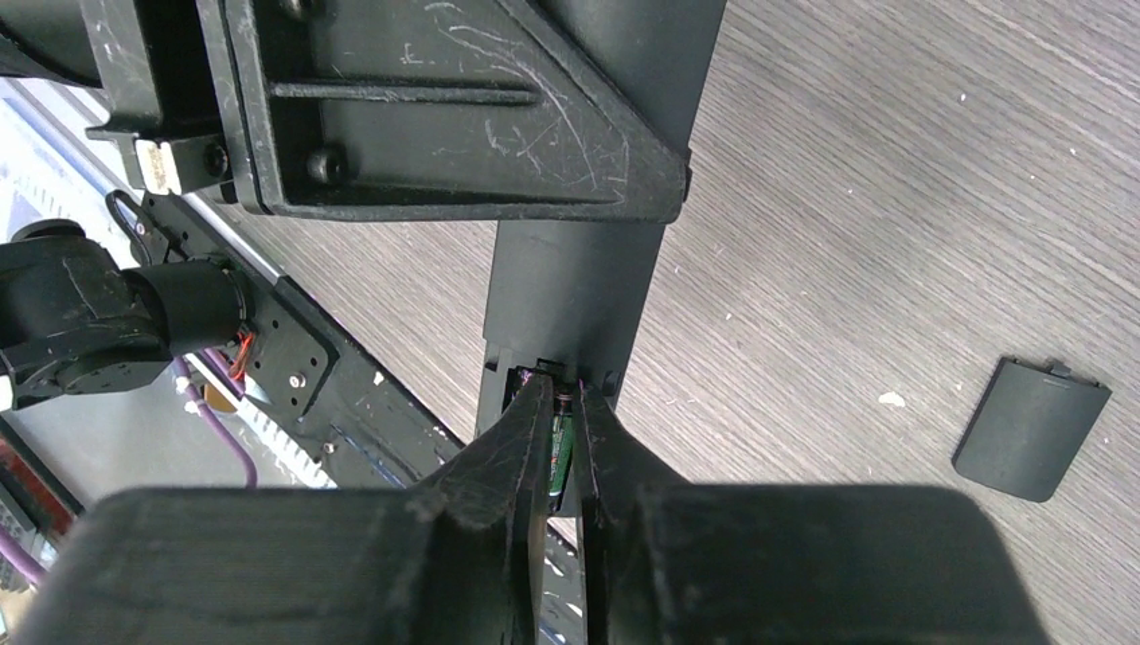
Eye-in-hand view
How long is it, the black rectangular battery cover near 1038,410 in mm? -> 59 millimetres
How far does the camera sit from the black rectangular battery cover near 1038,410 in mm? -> 240 millimetres
